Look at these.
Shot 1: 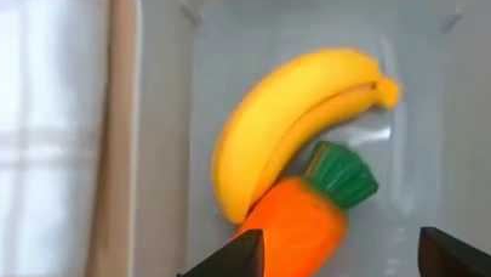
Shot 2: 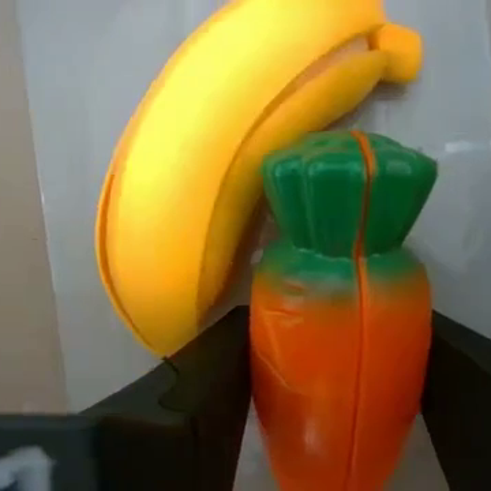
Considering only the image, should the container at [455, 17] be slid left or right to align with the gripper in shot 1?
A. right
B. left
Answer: B
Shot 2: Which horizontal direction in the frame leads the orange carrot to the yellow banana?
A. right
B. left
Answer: B
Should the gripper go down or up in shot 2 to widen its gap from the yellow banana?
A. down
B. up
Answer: A
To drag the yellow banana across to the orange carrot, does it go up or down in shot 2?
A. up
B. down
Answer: B
